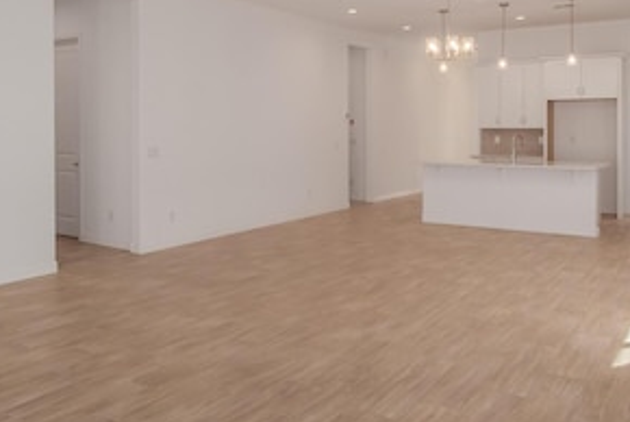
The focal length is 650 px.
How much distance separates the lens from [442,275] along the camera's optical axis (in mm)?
6292

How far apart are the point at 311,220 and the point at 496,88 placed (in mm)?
3854

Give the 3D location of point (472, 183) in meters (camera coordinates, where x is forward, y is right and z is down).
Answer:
(9.19, 2.12, -0.41)

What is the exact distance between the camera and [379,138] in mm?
11661

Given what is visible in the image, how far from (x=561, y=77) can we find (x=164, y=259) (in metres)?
6.82

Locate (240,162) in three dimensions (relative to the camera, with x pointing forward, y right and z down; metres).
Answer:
(8.54, -1.00, -0.66)

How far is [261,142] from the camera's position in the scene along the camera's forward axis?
29.2ft

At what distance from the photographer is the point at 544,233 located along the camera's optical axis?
8636 millimetres

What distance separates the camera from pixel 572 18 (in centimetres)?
992

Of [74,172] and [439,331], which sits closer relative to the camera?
[439,331]

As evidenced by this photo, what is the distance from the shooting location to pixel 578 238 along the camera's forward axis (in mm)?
8351

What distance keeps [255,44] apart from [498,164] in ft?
12.1

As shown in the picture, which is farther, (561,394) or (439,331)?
(439,331)

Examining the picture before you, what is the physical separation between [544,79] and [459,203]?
8.80ft

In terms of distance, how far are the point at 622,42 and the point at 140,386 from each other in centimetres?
926

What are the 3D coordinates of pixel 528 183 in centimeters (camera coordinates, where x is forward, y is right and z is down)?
(877, 273, -39)

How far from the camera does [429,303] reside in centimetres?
534

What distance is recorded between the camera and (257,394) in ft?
11.6

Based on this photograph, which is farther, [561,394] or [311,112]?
[311,112]

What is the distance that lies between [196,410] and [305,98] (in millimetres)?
6999

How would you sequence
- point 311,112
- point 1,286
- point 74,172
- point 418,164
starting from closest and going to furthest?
point 1,286 < point 74,172 < point 311,112 < point 418,164

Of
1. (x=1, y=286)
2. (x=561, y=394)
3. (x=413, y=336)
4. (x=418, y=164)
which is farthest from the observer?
(x=418, y=164)

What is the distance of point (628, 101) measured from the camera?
10.0 metres
